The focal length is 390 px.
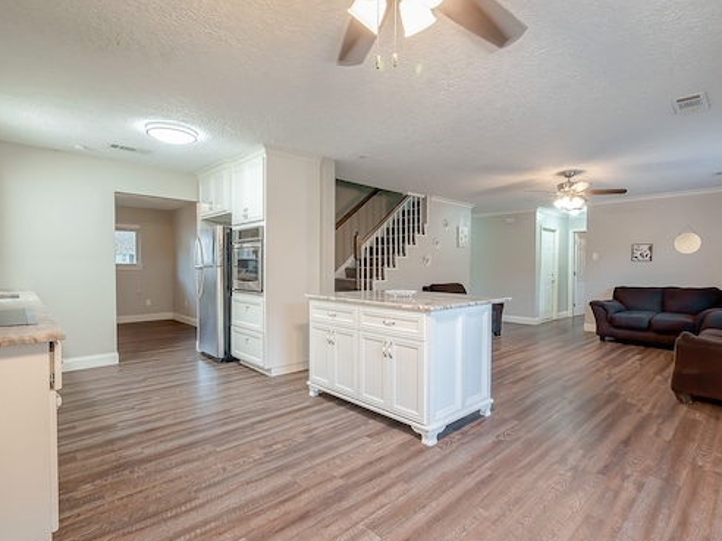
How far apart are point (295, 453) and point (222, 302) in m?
2.77

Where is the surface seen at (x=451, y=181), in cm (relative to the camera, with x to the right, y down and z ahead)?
(131, -127, 553)

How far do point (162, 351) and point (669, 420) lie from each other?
18.8ft

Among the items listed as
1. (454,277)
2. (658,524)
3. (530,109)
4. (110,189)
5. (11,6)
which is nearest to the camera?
(658,524)

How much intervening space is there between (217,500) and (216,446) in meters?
0.64

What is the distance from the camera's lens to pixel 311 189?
4530mm

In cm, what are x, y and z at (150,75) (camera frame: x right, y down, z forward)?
(-132, -124, 265)

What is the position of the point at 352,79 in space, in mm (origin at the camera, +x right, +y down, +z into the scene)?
(-39, -1240, 2594)

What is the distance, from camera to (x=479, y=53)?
218 cm

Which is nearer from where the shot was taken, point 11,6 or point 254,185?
point 11,6

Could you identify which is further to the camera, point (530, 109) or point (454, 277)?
point (454, 277)

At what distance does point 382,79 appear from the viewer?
257cm

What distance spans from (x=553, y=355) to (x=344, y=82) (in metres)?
4.26

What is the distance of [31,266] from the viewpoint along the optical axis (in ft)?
14.5

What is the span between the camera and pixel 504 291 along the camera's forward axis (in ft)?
26.6

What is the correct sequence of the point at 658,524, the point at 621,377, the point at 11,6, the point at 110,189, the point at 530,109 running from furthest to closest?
the point at 110,189, the point at 621,377, the point at 530,109, the point at 11,6, the point at 658,524

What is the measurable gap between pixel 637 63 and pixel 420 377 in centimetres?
232

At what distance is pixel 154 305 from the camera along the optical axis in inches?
334

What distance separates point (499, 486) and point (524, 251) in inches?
254

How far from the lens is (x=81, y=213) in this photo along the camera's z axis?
4661mm

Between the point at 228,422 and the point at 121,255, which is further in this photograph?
the point at 121,255

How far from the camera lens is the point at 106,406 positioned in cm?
342

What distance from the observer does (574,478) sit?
6.90ft
